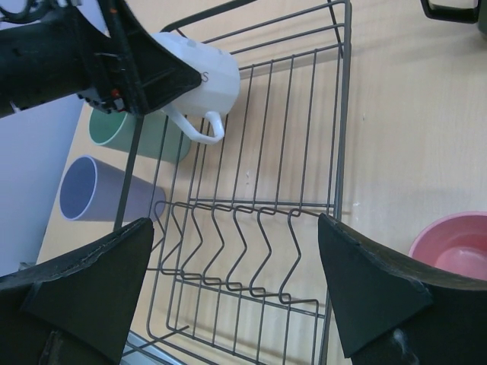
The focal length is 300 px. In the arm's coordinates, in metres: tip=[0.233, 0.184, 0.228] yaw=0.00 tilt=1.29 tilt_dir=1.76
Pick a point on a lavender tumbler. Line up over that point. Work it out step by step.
Lavender tumbler: at (100, 193)
Where the gripper would land: (347, 260)
Gap right in the picture ≈ -0.256 m
Gap up in the picture ≈ 0.088 m
Picture right, in the arm's axes = (cos(yaw), sin(yaw)) = (cos(0.00), sin(0.00)) = (1.000, 0.000)
Picture up, in the arm's axes = (-sin(yaw), cos(yaw)) = (0.000, 1.000)
Move = gap right * picture right + gap up * picture up = -0.256 * (1.000, 0.000) + 0.088 * (0.000, 1.000) = (-0.256, 0.088) m
Goal = tip + move = (0.233, 0.184) + (-0.256, 0.088) = (-0.023, 0.272) m
Distance to move = sqrt((-0.256)^2 + 0.088^2) = 0.271 m
Lined up before moving (within 0.02 m)? 0.271 >= 0.02, so no
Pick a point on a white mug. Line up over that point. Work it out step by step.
White mug: at (211, 99)
Where the gripper would land: (347, 260)
Gap right in the picture ≈ -0.094 m
Gap up in the picture ≈ 0.168 m
Picture right, in the arm's axes = (cos(yaw), sin(yaw)) = (cos(0.00), sin(0.00)) = (1.000, 0.000)
Picture up, in the arm's axes = (-sin(yaw), cos(yaw)) = (0.000, 1.000)
Move = gap right * picture right + gap up * picture up = -0.094 * (1.000, 0.000) + 0.168 * (0.000, 1.000) = (-0.094, 0.168) m
Goal = tip + move = (0.233, 0.184) + (-0.094, 0.168) = (0.139, 0.352) m
Distance to move = sqrt((-0.094)^2 + 0.168^2) = 0.193 m
Lined up before moving (within 0.02 m)? 0.193 >= 0.02, so no
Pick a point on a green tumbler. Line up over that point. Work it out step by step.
Green tumbler: at (105, 131)
Where the gripper would land: (347, 260)
Gap right in the picture ≈ -0.274 m
Gap up in the picture ≈ 0.183 m
Picture right, in the arm's axes = (cos(yaw), sin(yaw)) = (cos(0.00), sin(0.00)) = (1.000, 0.000)
Picture up, in the arm's axes = (-sin(yaw), cos(yaw)) = (0.000, 1.000)
Move = gap right * picture right + gap up * picture up = -0.274 * (1.000, 0.000) + 0.183 * (0.000, 1.000) = (-0.274, 0.183) m
Goal = tip + move = (0.233, 0.184) + (-0.274, 0.183) = (-0.041, 0.367) m
Distance to move = sqrt((-0.274)^2 + 0.183^2) = 0.329 m
Lined up before moving (within 0.02 m)? 0.329 >= 0.02, so no
